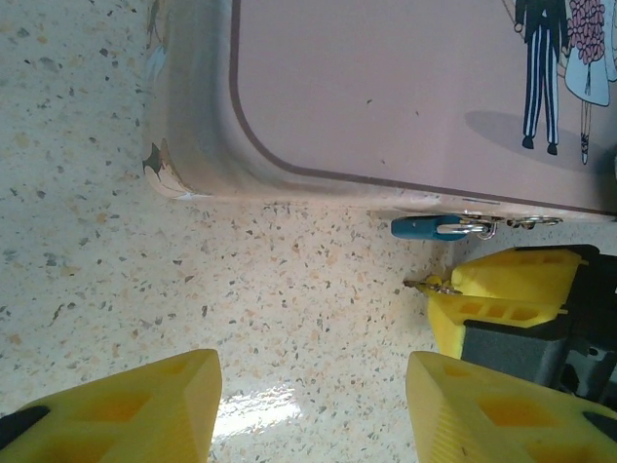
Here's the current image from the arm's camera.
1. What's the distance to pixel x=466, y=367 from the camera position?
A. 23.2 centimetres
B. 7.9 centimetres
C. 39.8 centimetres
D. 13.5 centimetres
B
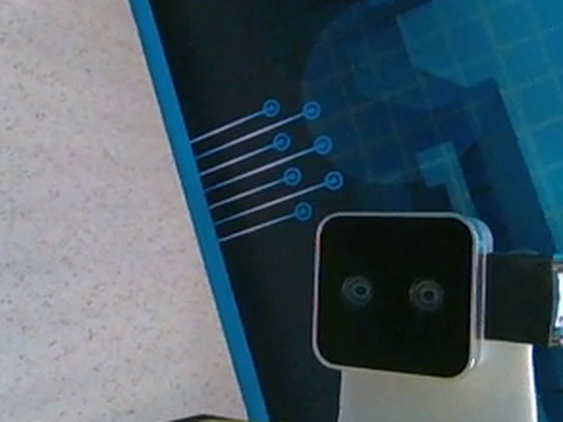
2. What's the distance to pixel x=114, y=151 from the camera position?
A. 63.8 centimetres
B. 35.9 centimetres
A
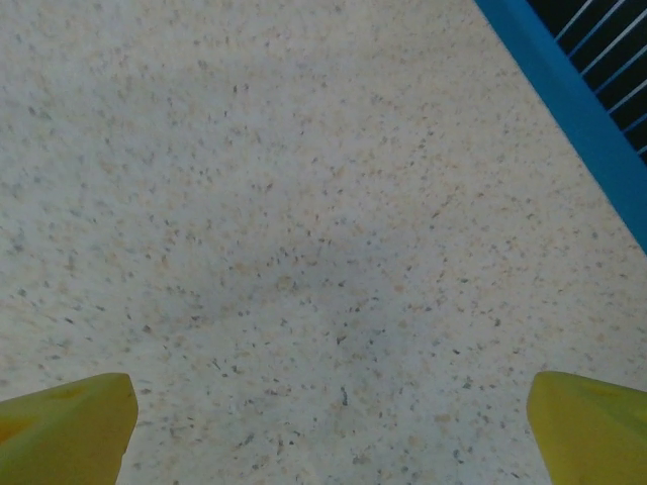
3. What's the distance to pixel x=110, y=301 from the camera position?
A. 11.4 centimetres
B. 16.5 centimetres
B
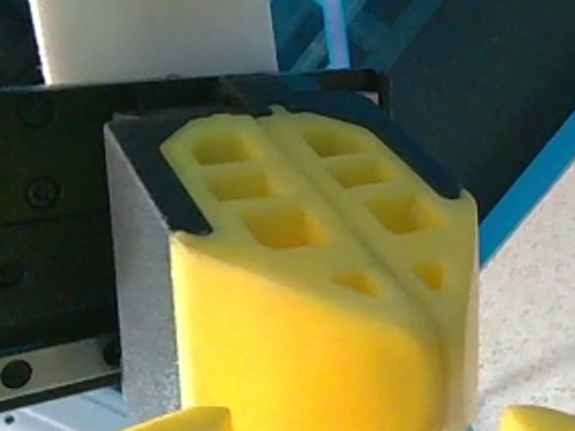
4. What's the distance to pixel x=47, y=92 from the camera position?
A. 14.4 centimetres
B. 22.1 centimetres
A
